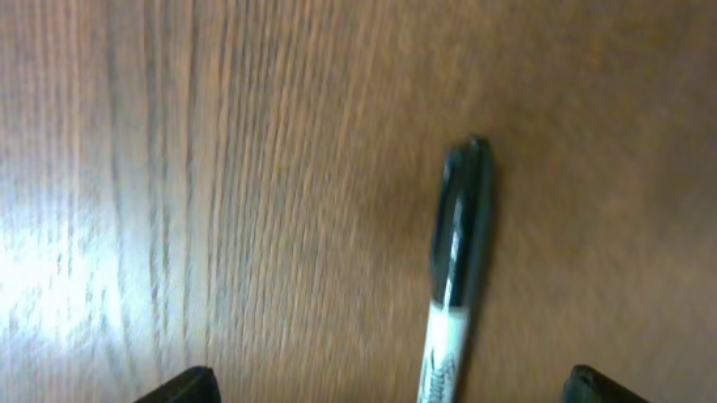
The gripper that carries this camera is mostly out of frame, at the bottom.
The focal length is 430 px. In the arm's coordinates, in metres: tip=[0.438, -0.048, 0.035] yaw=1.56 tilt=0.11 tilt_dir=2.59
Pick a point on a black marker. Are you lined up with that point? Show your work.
Black marker: at (463, 216)
Going straight down, the gripper lands at: (385, 287)
Offset right in the image ≈ 0.022 m
Offset up in the image ≈ 0.026 m
Image right, in the arm's axes = (cos(yaw), sin(yaw)) = (cos(1.56), sin(1.56)) = (0.011, 1.000)
Image up, in the arm's axes = (-sin(yaw), cos(yaw)) = (-1.000, 0.011)
Move = offset right * image right + offset up * image up = 0.022 * (0.011, 1.000) + 0.026 * (-1.000, 0.011) = (-0.026, 0.022) m
New position = tip + move = (0.438, -0.048) + (-0.026, 0.022) = (0.412, -0.026) m
Length of the move = sqrt((-0.026)^2 + 0.022^2) = 0.034 m
Lined up (within 0.02 m)? 0.034 >= 0.02, so no
